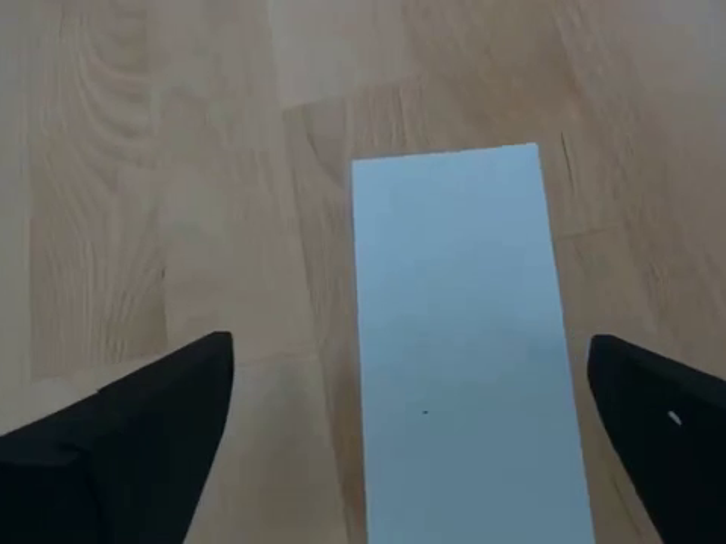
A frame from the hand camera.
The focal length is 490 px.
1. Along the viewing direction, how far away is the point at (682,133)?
15.1 centimeters.
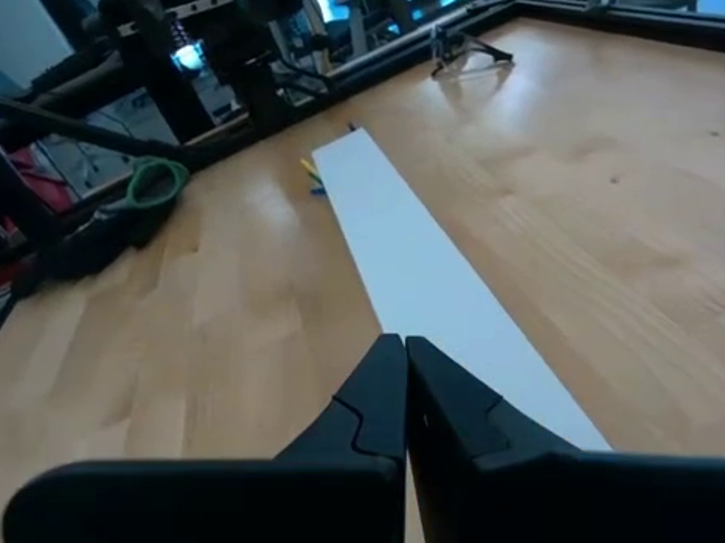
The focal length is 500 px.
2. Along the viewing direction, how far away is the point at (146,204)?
59.3 centimeters.
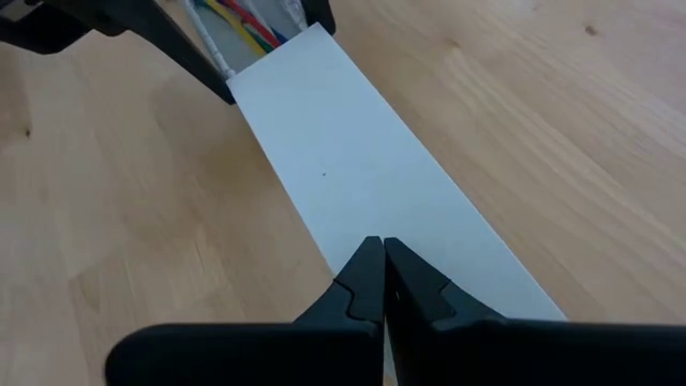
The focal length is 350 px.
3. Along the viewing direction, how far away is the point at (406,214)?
12.1 centimeters.
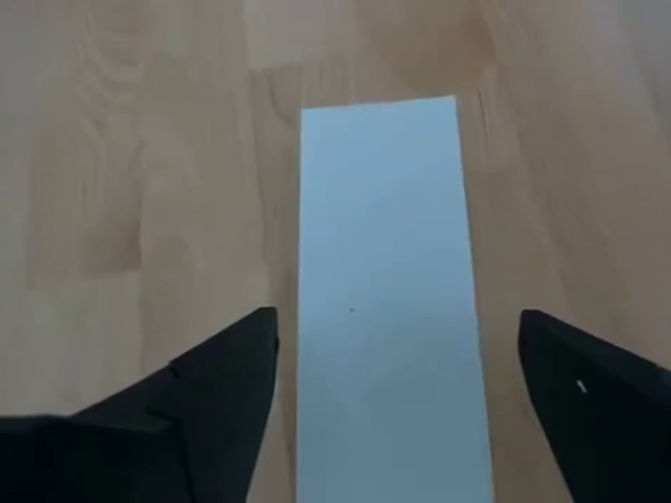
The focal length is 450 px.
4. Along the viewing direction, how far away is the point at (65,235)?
17.6 centimeters.
